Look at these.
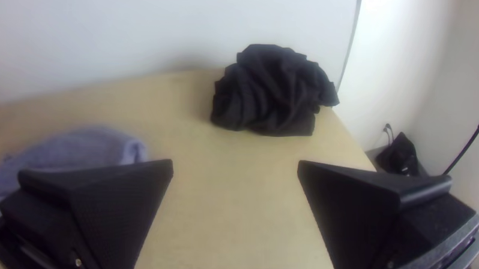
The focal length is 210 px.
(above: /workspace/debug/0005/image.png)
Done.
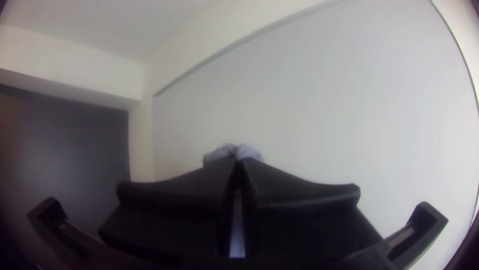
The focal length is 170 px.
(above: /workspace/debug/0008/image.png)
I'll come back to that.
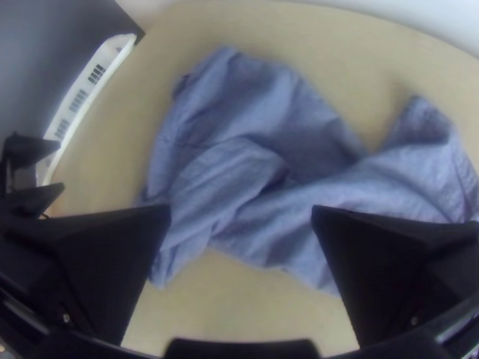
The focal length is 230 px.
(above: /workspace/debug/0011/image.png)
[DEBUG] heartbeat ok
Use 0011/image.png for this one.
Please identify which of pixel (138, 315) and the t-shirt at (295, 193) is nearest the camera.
The t-shirt at (295, 193)

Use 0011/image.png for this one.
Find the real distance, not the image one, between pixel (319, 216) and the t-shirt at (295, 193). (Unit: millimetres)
90 millimetres

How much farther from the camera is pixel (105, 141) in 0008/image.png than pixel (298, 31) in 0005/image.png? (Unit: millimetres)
625 millimetres

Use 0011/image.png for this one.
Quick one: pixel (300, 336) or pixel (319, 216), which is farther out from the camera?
Pixel (300, 336)

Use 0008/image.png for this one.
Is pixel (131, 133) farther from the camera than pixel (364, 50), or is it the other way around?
Pixel (131, 133)

